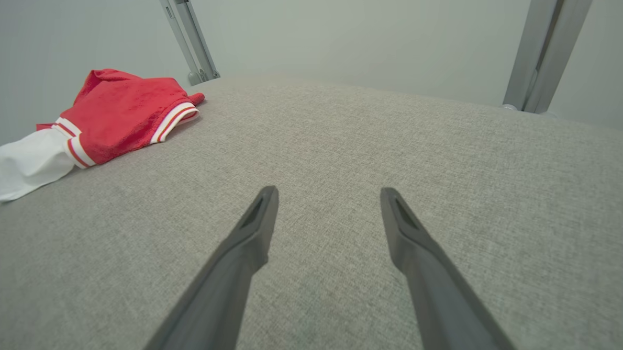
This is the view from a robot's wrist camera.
Depth comparison between the surface at x=323, y=315 and the surface at x=522, y=35: which is farther? Reply in plain English. -> Farther: the surface at x=522, y=35
Is the surface at x=385, y=13 nearer to the camera than the surface at x=142, y=203, or the other way round? Reply in plain English. -> The surface at x=142, y=203 is in front.
What's nearer the camera in this picture, the surface at x=221, y=112 or the surface at x=133, y=310? Reply in plain English. -> The surface at x=133, y=310 is closer.
